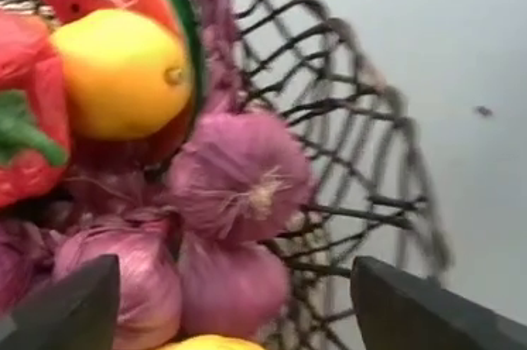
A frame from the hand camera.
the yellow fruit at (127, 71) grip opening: 5 cm
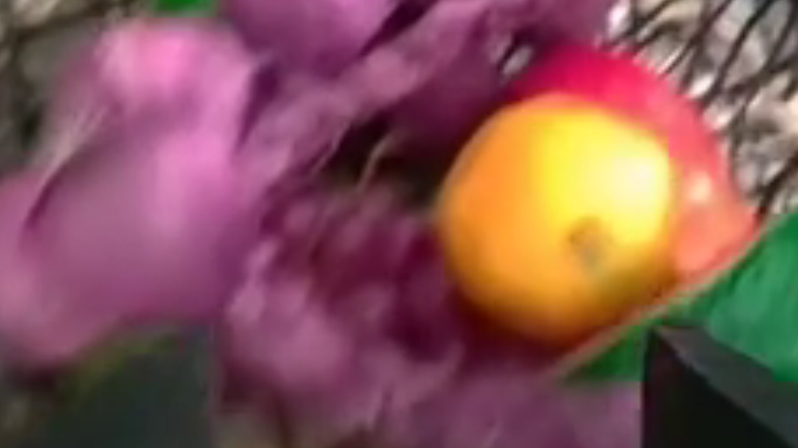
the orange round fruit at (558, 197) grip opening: 5 cm
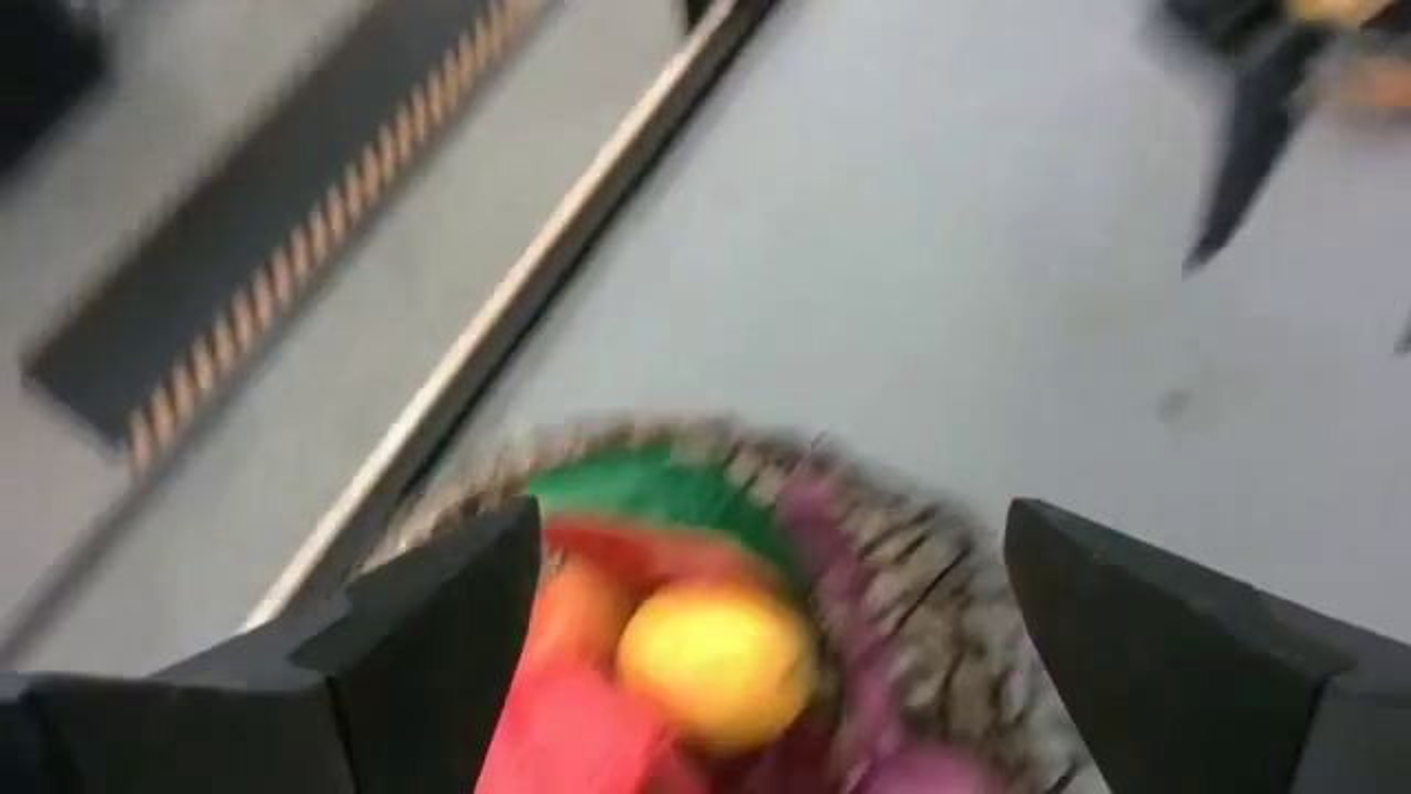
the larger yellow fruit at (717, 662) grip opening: 6 cm
